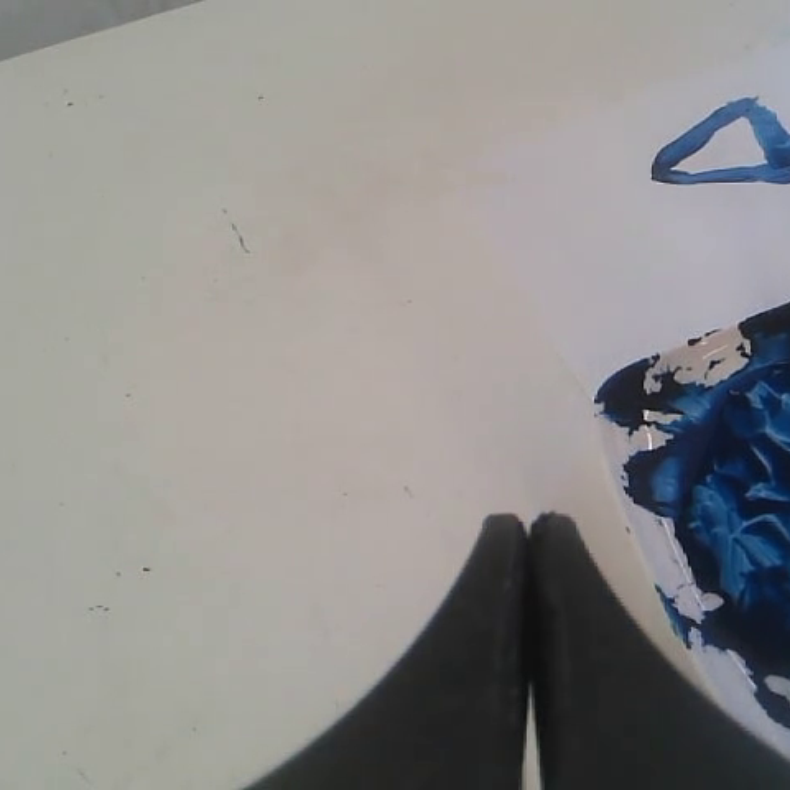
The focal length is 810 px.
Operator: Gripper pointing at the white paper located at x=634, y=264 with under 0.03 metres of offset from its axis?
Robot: No
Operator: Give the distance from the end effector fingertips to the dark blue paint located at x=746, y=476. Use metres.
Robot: 0.287 metres
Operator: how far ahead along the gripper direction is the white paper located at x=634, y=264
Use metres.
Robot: 0.362 metres
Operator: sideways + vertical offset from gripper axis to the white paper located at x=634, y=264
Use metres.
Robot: 0.068 metres right, 0.042 metres down
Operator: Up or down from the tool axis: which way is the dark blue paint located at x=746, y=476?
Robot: Down
